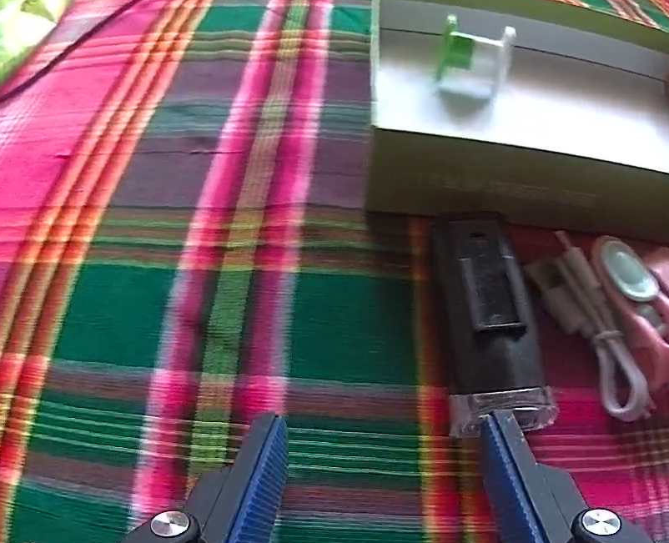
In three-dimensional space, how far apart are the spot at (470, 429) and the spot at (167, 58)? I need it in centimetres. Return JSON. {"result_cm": 22.7}
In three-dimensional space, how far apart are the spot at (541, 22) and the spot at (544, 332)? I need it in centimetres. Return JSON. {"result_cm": 19.1}
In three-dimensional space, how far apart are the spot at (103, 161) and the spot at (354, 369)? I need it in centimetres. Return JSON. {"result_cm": 13.5}
